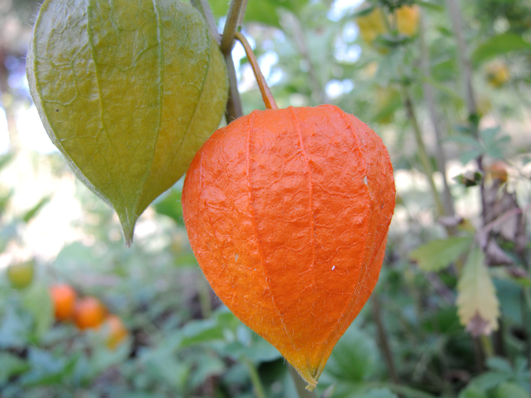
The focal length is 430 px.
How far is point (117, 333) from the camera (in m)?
0.621
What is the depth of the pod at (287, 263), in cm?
10.0
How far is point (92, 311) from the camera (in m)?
0.629
